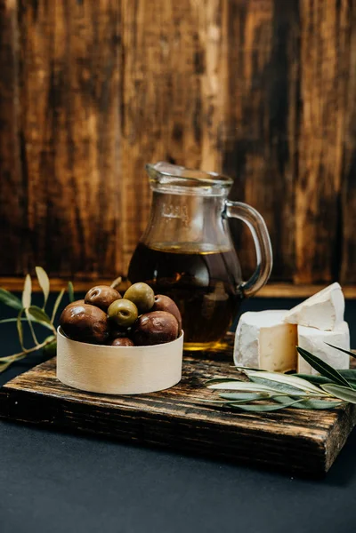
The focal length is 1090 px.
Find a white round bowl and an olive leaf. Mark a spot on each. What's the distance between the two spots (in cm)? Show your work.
White round bowl: at (118, 366), depth ~ 76.6 cm
Olive leaf: at (257, 387), depth ~ 75.5 cm
Difference across the image ~ 9.7 cm
Depth difference = 76.6 - 75.5 = 1.1 cm
Straight-line distance = sqrt(difference across the image**2 + depth difference**2) = sqrt(9.7**2 + 1.1**2) = 9.8 cm
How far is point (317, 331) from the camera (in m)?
0.810
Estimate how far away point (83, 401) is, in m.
0.757
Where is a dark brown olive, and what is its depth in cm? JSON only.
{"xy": [84, 323], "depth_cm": 76.9}
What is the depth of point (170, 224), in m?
0.897
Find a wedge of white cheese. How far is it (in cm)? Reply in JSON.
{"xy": [265, 341], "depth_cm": 82.4}
